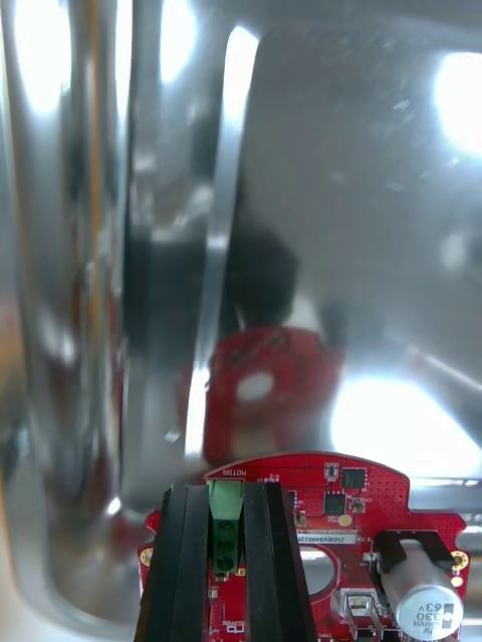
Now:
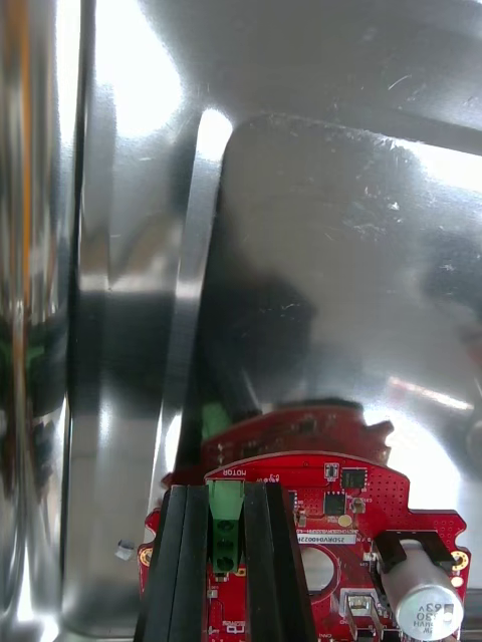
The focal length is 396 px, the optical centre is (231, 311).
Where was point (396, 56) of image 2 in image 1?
out of view
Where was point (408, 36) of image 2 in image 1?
out of view
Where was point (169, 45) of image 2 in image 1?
out of view
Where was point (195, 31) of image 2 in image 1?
out of view
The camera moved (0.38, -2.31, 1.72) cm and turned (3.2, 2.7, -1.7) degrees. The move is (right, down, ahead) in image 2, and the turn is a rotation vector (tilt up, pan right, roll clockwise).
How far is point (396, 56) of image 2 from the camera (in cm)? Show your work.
Match in image 1: out of view, so can't triangulate
Depth ~ 8.0 cm
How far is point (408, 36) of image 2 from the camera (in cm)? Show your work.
Match in image 1: out of view, so can't triangulate
Depth ~ 7.8 cm
